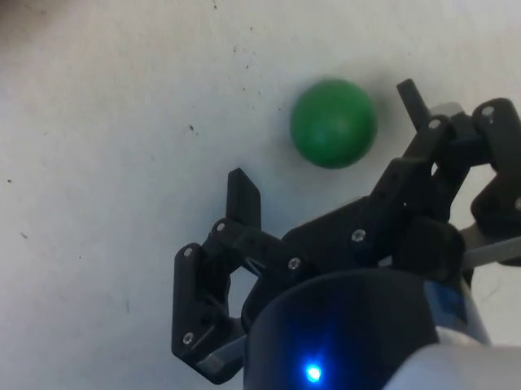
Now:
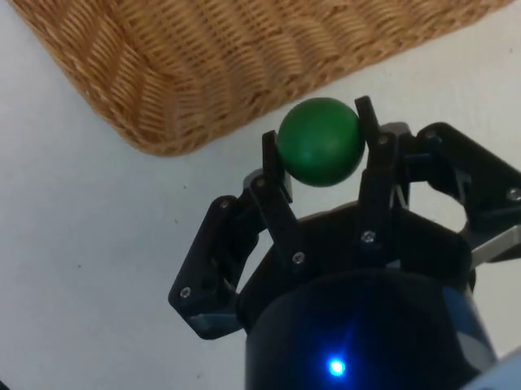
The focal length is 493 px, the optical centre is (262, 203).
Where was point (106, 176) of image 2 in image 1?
out of view
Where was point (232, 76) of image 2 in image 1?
out of view
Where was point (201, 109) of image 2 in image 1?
out of view
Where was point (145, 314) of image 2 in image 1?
[53, 372]
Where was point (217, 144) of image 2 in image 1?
[23, 97]
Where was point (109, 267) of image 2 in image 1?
out of view
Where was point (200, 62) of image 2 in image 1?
out of view
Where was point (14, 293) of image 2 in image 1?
out of view
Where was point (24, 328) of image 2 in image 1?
out of view
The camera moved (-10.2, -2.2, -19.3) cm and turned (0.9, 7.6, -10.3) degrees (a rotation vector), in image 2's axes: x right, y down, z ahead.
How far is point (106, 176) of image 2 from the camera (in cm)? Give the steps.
Same point in image 1: out of view, so can't triangulate
Depth by eye ~ 43.9 cm
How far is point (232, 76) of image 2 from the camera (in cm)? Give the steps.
Same point in image 1: out of view, so can't triangulate
Depth by eye ~ 35.9 cm
